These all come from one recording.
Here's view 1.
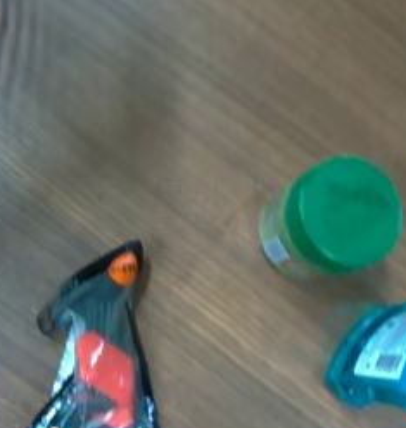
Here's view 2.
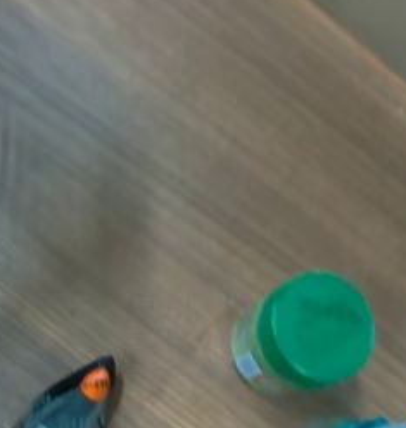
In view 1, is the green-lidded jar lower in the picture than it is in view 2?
No
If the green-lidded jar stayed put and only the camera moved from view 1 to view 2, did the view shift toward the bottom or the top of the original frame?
The top
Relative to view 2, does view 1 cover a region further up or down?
Down
